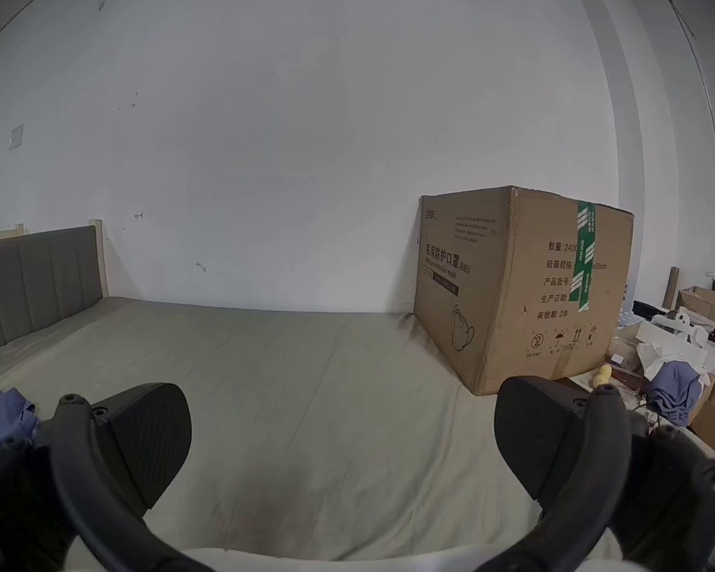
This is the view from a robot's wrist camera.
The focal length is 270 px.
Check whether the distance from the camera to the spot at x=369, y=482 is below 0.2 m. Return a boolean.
false

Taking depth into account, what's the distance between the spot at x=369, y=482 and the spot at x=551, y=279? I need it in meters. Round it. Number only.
0.57

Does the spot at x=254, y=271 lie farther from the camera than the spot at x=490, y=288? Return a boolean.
true

